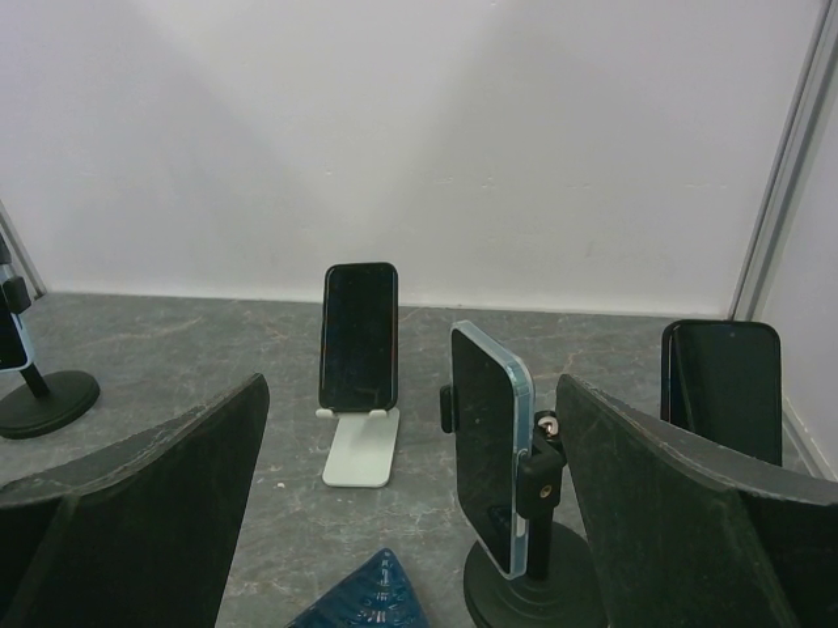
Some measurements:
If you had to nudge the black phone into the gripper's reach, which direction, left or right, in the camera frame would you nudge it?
Right.
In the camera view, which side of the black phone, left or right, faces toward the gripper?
Right.
